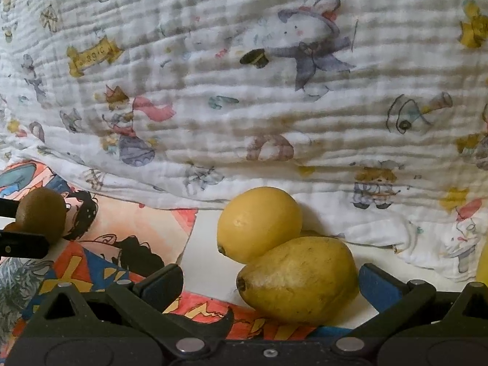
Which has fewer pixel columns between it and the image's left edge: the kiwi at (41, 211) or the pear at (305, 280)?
The kiwi.
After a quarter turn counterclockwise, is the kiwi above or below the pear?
Below.
